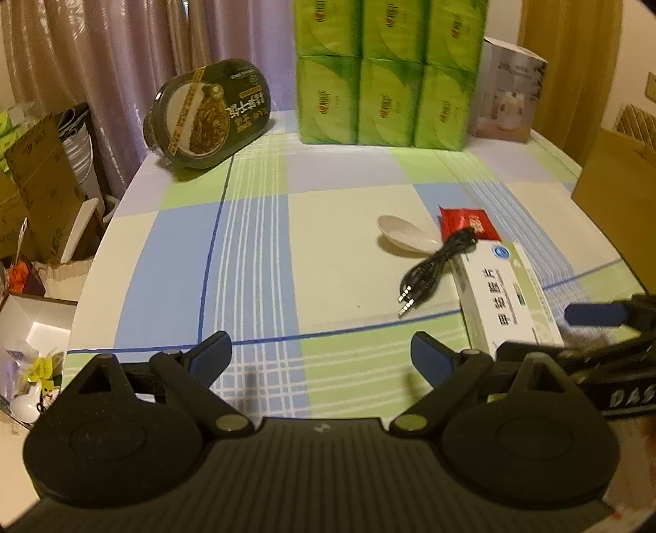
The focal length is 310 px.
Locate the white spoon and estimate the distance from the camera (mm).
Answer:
(404, 234), 257 mm

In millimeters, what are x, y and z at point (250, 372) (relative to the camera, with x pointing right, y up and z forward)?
(-47, -72, 186)

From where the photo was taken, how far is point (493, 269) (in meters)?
0.215

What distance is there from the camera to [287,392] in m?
0.177

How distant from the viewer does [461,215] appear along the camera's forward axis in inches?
10.63

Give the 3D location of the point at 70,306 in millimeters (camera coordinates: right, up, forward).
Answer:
(-442, -77, 398)

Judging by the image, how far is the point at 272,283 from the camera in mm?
238

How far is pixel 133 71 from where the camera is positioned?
0.910 metres

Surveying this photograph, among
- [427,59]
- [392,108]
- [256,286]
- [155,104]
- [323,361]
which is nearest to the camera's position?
[323,361]

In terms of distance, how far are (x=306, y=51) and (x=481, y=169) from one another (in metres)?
0.284

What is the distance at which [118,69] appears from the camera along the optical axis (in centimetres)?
88.2

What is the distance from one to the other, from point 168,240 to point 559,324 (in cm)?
37.0

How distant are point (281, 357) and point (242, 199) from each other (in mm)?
186

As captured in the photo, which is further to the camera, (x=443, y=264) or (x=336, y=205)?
(x=336, y=205)

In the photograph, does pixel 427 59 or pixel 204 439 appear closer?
pixel 204 439

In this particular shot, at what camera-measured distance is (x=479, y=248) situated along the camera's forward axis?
23.1 cm

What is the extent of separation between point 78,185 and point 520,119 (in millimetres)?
1392

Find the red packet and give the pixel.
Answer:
(468,224)

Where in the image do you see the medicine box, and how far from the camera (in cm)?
(506, 297), 19.7 cm

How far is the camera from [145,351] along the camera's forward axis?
19.0cm

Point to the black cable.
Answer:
(435, 269)
